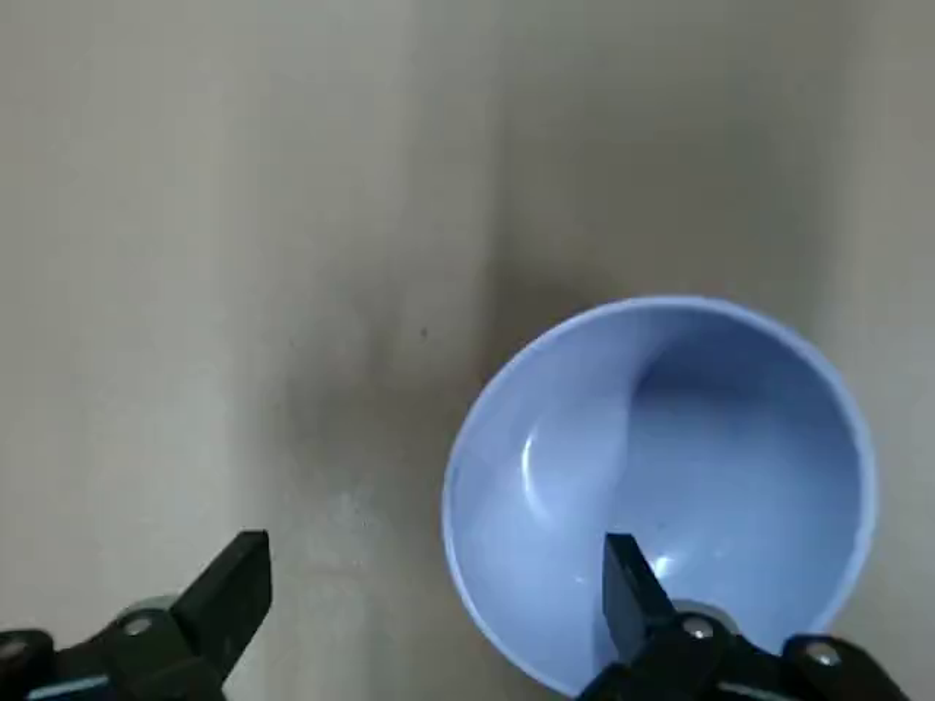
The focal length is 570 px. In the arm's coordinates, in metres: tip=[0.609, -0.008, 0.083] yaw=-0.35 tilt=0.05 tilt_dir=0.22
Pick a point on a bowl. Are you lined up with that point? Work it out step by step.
Bowl: at (677, 422)
Where the gripper would land: (442, 501)
Offset right in the picture ≈ 0.087 m
Offset up in the picture ≈ 0.020 m
Picture right, in the arm's axes = (cos(yaw), sin(yaw)) = (cos(-0.35), sin(-0.35)) = (0.939, -0.343)
Picture up, in the arm's axes = (-sin(yaw), cos(yaw)) = (0.343, 0.939)
Move = offset right × picture right + offset up × picture up = 0.087 × (0.939, -0.343) + 0.020 × (0.343, 0.939) = (0.089, -0.011) m
Target = tip + move = (0.609, -0.008) + (0.089, -0.011) = (0.698, -0.019) m
Distance to move = √(0.089² + (-0.011)²) = 0.090 m
Lined up (within 0.02 m)? 0.090 ≥ 0.02, so no
